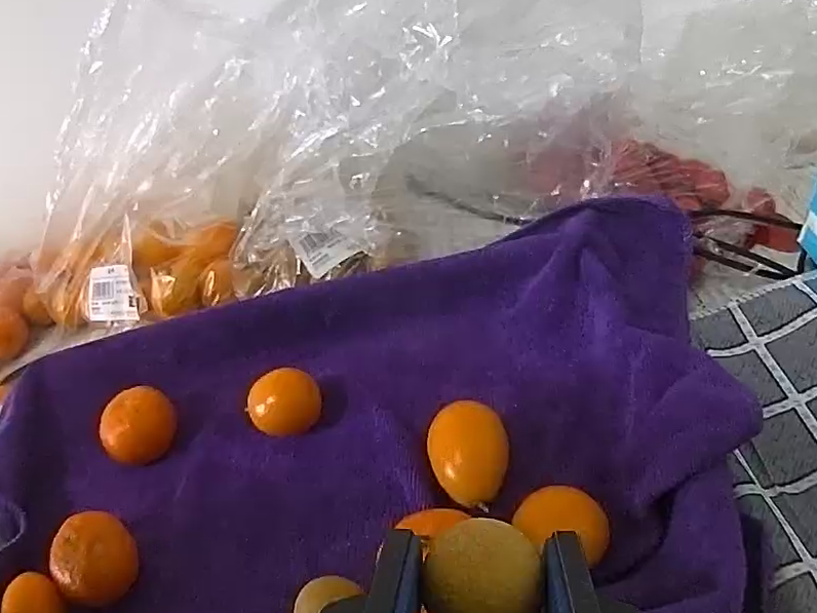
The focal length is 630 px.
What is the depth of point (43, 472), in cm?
27.7
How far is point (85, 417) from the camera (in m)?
0.306
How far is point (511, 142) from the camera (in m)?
0.308
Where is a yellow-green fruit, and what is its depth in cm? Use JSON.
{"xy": [483, 577], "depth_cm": 10.5}
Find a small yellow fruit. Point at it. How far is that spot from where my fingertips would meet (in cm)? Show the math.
Where the fingertips would meet: at (485, 564), depth ≈ 12.9 cm
Small yellow fruit: at (467, 443), depth ≈ 23.9 cm
Forward = object depth - fingertip depth = 23.9 - 12.9 = 11.0 cm
Right of the fingertips ≈ -0.6 cm
Down from the fingertips ≈ -1.7 cm
Straight-line distance = √(forward² + right² + down²) = √(11.0² + (-0.6)² + (-1.7)²) = 11.1 cm
